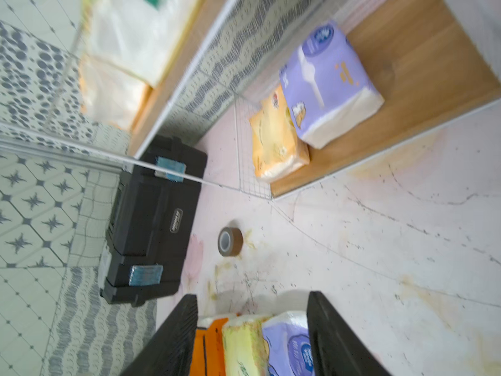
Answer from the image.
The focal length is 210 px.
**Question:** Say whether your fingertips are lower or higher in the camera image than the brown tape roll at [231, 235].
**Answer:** lower

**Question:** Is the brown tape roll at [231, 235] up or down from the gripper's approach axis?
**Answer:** down

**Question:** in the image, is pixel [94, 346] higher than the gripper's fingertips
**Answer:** no

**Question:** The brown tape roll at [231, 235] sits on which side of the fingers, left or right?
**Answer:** left

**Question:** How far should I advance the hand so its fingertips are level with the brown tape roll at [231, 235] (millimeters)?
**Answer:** 276

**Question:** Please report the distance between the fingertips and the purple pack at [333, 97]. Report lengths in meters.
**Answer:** 0.24

